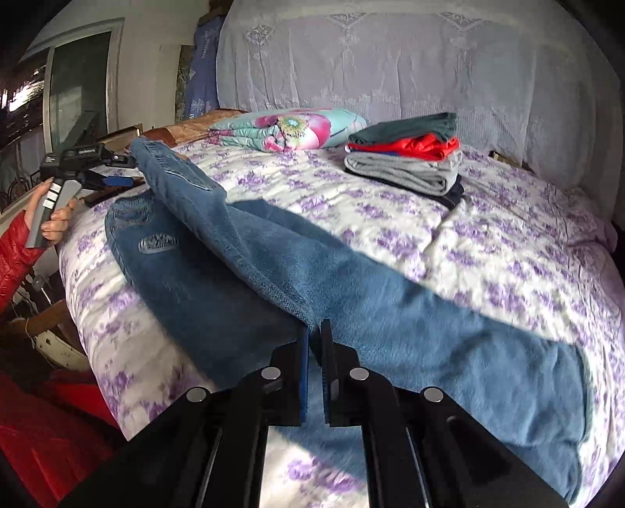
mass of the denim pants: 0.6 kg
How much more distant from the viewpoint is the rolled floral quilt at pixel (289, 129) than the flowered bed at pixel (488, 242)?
23.3cm
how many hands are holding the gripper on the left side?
one hand
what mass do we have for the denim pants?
The denim pants are listed at 0.6 kg.
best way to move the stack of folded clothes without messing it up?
Support it from underneath and keep it level so the folds stay in place.
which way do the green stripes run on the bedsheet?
The bedsheet has no green stripes, it's white with a purple floral print.
